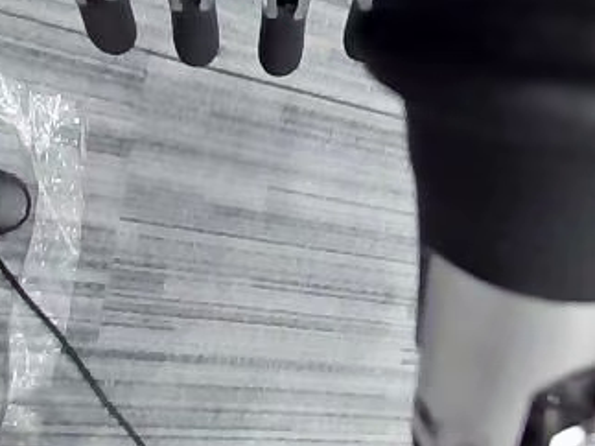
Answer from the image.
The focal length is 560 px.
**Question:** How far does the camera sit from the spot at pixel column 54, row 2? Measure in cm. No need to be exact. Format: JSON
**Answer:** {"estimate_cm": 51}

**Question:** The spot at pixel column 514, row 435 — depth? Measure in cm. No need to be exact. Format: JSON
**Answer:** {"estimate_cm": 8}

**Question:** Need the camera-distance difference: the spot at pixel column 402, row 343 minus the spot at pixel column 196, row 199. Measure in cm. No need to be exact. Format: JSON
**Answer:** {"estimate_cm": 13}

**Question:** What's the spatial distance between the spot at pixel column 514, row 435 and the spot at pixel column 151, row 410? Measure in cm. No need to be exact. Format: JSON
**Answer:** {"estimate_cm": 57}

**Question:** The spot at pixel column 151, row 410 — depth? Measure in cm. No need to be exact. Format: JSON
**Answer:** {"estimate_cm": 59}

